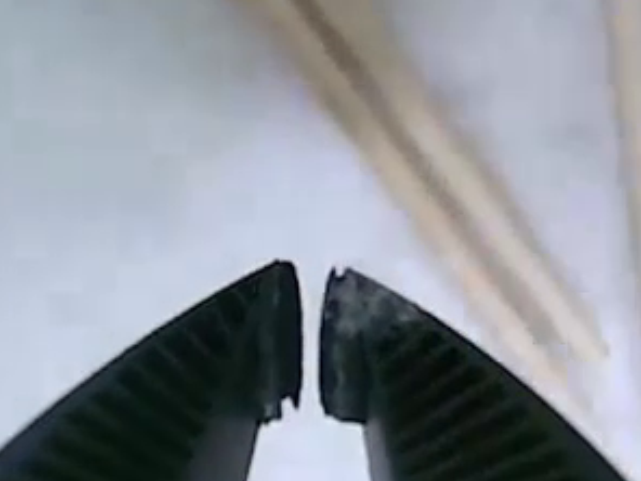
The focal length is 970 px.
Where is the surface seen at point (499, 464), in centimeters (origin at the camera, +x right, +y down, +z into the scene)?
(1.7, 2.2, 9.6)

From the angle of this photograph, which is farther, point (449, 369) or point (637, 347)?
point (637, 347)

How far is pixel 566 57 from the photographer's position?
0.154 m

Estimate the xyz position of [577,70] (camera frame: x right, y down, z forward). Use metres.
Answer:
(0.041, -0.027, 0.155)

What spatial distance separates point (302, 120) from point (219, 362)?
51mm

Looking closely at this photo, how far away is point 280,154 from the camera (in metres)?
0.156

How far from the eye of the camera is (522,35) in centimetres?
15.2

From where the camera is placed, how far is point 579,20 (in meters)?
0.152

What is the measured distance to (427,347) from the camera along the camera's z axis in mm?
115

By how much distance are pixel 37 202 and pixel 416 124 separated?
0.061 metres

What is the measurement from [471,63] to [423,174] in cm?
2.0

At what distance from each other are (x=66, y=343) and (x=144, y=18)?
55 mm

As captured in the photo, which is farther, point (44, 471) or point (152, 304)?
point (152, 304)

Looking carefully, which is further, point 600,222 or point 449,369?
point 600,222

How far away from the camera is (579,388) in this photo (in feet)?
0.575

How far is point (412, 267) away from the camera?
16.5 cm

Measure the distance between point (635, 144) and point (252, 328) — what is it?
76mm

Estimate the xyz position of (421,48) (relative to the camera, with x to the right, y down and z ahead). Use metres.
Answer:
(0.016, -0.030, 0.151)

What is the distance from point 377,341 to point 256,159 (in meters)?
0.050

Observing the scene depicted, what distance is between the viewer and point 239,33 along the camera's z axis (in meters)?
0.148

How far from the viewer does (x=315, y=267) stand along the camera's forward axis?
16.3 centimetres
